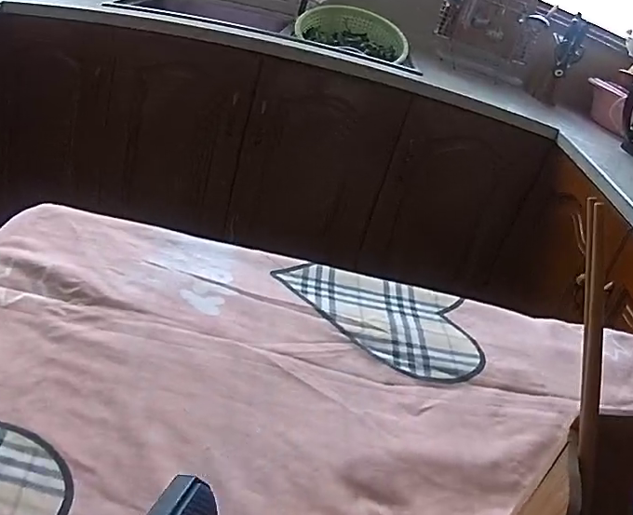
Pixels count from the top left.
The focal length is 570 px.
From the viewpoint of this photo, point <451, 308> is 59.1cm away.
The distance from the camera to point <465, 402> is 46.2cm.
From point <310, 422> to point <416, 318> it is 19.1cm.
